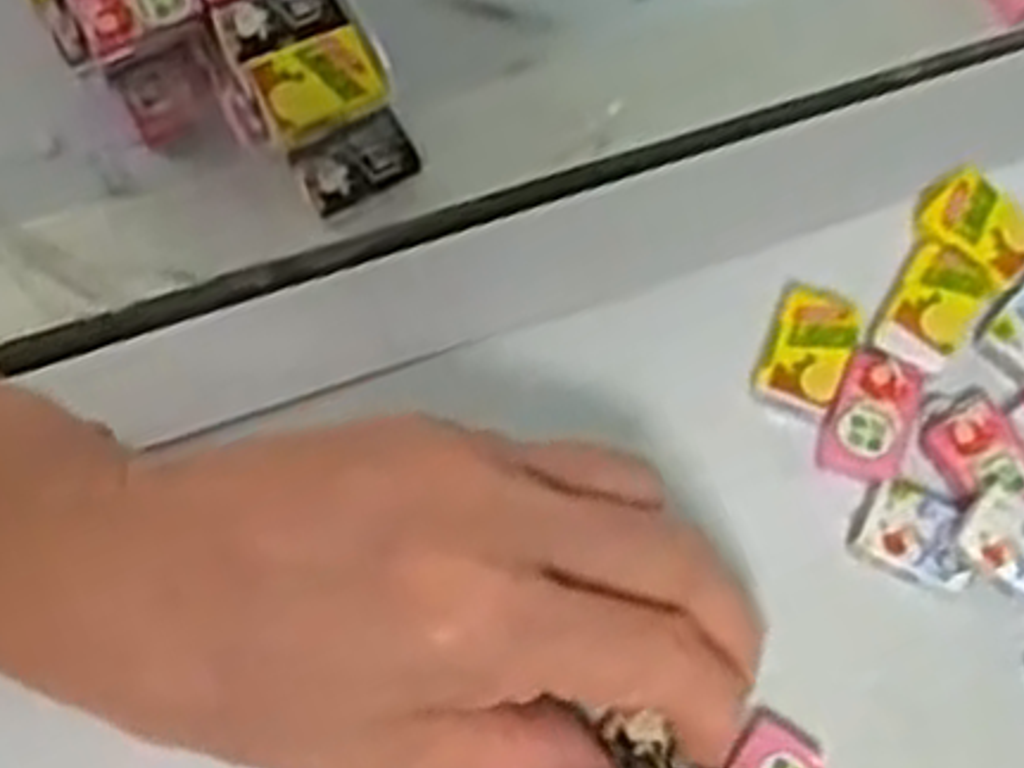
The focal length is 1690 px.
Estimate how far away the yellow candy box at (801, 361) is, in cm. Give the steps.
Edge pixels: (831, 290), (783, 409)
Actual span ≈ 2.7 cm
Span in pixels = √((831 - 783)² + (409 - 290)²) = 128 px
Distance = focal length × actual span / span in pixels = 1690 × 2.7 / 128 = 35.6 cm
